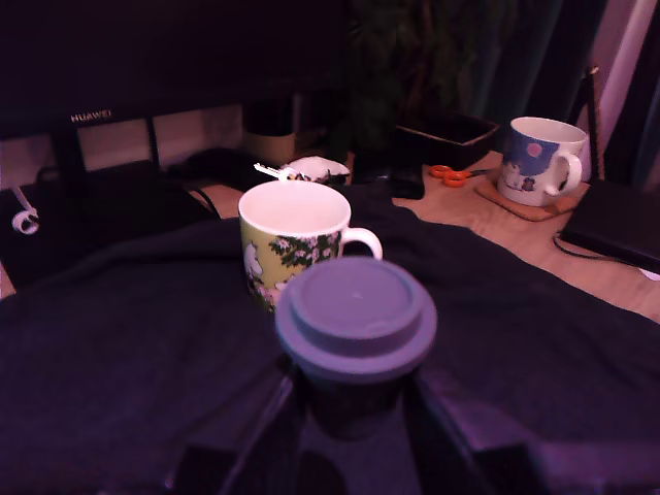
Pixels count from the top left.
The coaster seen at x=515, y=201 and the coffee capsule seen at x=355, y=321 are 504 mm apart.
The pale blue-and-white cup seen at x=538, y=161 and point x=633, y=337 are 226 mm apart.
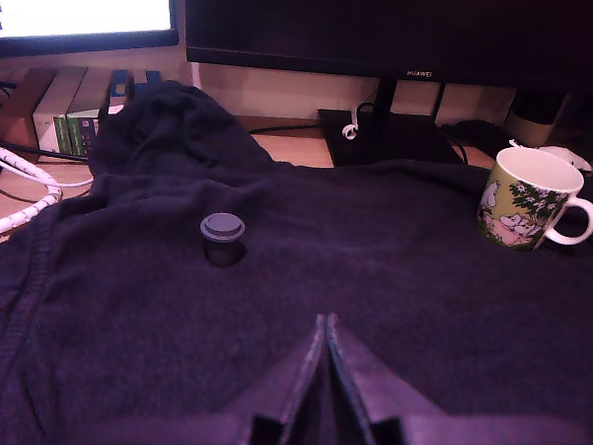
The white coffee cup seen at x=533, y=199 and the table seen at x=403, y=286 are 152 mm apart.
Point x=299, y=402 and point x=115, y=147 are 449 mm apart.
